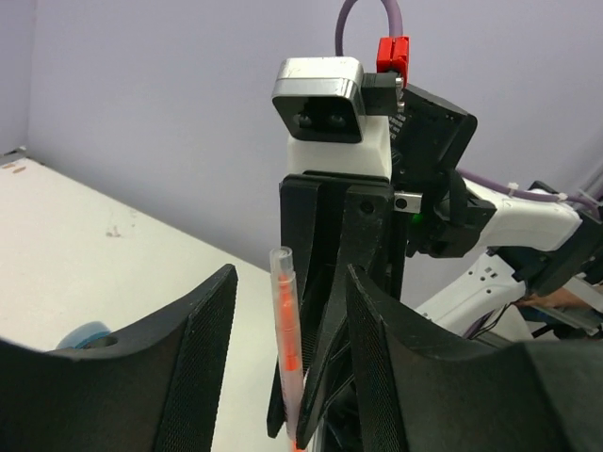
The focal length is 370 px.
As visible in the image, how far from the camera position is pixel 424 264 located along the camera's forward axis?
31.15 inches

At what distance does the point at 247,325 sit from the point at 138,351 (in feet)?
1.94

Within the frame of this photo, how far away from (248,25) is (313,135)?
1.749 feet

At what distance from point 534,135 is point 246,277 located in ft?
1.93

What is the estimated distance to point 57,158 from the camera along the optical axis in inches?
30.94

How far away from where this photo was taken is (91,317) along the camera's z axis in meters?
0.52

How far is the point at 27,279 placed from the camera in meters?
0.53

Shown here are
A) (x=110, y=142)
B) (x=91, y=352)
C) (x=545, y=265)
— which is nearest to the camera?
(x=91, y=352)

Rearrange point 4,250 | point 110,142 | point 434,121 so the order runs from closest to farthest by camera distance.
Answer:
1. point 434,121
2. point 4,250
3. point 110,142

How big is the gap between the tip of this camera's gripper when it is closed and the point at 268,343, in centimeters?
50.9

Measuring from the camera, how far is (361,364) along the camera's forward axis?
0.346 feet

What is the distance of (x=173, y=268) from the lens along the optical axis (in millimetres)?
668

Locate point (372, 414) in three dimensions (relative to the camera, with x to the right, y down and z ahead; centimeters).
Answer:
(1.6, 4.5, 8.9)

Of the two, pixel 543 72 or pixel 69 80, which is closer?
pixel 543 72

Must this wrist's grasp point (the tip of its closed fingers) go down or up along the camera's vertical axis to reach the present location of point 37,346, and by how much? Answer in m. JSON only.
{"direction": "down", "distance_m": 0.123}

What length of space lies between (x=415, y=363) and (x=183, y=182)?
0.77 metres

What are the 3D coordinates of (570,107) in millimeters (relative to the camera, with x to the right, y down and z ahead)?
(437, -201, 603)

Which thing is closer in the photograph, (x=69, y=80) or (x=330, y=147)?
(x=330, y=147)

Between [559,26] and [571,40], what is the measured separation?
0.03 metres

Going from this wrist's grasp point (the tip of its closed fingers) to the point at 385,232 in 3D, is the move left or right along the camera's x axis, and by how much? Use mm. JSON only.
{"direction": "right", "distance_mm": 48}

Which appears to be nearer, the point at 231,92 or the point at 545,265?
the point at 545,265

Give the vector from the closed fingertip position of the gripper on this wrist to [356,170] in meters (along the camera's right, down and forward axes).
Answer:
(0.034, -0.055, 0.048)

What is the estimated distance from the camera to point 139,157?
2.485 ft

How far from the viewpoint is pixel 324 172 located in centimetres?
20.2

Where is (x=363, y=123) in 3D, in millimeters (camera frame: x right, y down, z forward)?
(28, -52, 181)

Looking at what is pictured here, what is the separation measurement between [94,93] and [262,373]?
0.61 metres

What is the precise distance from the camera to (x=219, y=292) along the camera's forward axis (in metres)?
0.12
